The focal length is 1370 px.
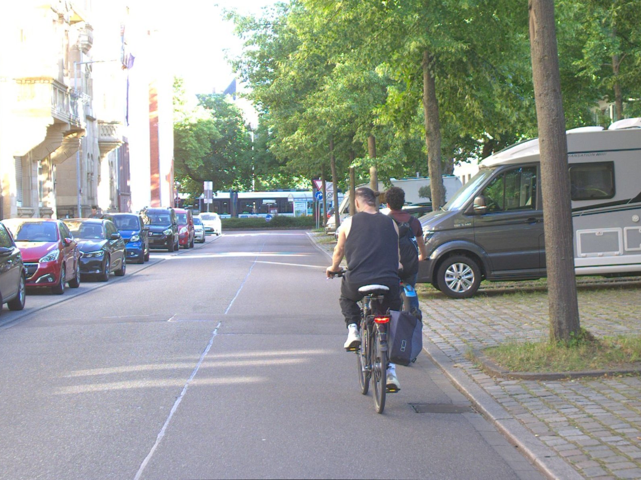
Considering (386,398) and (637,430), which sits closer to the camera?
(637,430)

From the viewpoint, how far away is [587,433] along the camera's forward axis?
9.40 m

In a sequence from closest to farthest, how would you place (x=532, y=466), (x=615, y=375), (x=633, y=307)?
(x=532, y=466) → (x=615, y=375) → (x=633, y=307)

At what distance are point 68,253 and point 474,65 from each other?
8.54m

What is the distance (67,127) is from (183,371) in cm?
2985

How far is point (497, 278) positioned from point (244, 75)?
57.0 ft

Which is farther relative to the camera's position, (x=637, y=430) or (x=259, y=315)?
(x=259, y=315)

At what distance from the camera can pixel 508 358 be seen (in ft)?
43.1

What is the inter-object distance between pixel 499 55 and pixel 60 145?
67.7 feet

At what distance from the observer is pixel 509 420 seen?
10.3 meters

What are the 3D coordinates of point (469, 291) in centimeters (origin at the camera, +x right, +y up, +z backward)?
(239, -82, -2216)

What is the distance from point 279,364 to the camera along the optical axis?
14025 millimetres

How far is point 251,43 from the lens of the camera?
37.7 meters

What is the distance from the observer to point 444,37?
23.8 m

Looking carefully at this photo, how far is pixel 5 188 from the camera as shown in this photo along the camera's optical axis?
1486 inches

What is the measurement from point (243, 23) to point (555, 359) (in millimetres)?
26479

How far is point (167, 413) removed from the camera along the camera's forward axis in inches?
417

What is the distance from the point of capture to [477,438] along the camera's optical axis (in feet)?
31.4

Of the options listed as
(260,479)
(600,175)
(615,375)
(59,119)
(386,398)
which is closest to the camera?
(260,479)

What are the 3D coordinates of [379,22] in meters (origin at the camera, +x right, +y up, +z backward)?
(1.17, 4.24, -26.92)

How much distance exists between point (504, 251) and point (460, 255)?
0.76m

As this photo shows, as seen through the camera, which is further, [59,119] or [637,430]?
[59,119]

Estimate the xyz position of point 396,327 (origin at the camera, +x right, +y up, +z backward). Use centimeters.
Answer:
(56, -64, -1009)
